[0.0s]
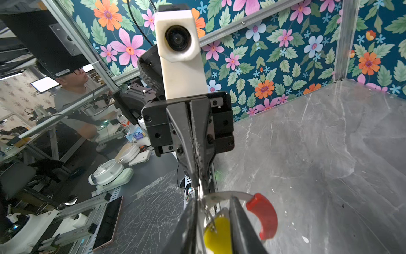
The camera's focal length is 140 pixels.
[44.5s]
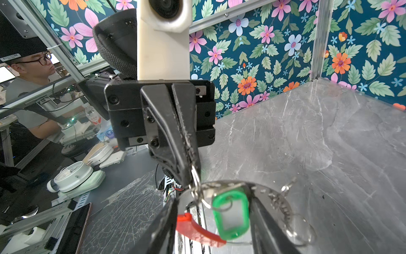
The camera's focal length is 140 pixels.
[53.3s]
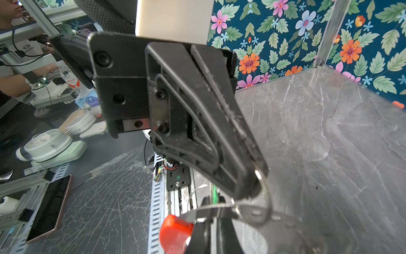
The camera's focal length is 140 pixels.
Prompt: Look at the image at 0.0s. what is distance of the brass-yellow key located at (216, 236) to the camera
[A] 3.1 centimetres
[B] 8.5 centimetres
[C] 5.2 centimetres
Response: B

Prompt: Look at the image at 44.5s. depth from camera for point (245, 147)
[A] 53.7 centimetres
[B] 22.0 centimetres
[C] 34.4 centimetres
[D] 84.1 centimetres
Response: A

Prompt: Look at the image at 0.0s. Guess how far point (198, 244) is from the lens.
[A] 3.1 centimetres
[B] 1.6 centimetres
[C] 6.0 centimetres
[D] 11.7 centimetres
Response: C

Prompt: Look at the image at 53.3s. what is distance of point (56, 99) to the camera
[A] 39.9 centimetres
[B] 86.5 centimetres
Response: B

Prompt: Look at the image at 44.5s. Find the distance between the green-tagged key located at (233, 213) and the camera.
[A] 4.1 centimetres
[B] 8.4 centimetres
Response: B

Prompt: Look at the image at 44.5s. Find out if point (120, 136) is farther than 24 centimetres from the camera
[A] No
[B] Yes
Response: A

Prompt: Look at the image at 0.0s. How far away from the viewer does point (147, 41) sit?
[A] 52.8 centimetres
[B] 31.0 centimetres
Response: A

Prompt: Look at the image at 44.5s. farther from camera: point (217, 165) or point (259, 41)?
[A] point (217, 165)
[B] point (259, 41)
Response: B

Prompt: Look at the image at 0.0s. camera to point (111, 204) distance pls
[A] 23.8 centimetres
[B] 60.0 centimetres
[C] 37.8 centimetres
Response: B

